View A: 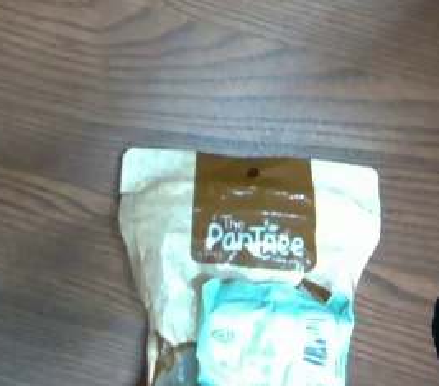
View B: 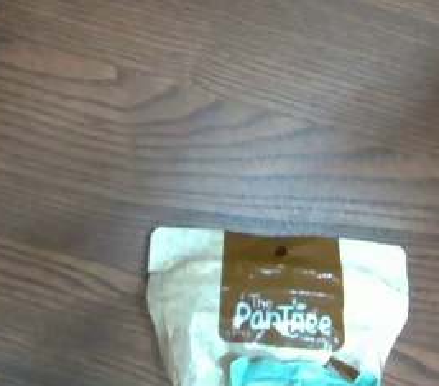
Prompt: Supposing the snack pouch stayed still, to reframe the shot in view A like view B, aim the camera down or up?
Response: up

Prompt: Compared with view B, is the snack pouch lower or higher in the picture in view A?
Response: higher

